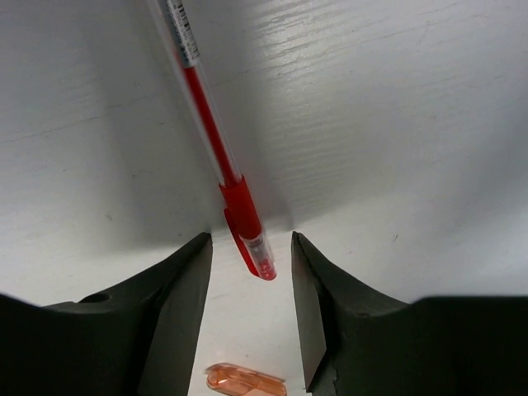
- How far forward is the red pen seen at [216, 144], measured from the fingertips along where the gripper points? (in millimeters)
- 8 millimeters
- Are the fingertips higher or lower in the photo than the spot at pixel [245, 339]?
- Higher
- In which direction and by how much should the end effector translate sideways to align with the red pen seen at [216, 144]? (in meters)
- Left 0.011 meters
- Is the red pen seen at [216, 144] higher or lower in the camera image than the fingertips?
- Higher
